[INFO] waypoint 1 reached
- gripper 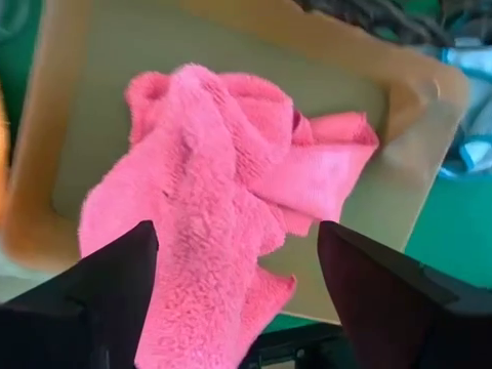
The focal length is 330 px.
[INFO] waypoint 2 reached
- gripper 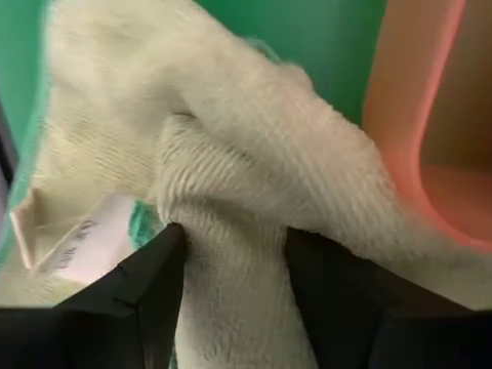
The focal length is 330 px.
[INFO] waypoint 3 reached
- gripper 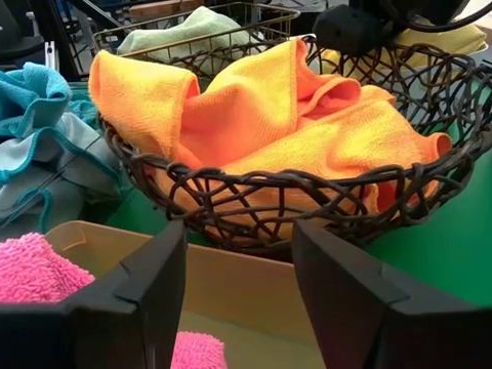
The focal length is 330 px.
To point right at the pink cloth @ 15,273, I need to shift 8.4 cm to the left and 2.0 cm down.
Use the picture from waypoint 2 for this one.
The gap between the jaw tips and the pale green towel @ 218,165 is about 2.8 cm.
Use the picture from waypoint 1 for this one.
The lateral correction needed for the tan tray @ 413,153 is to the right.
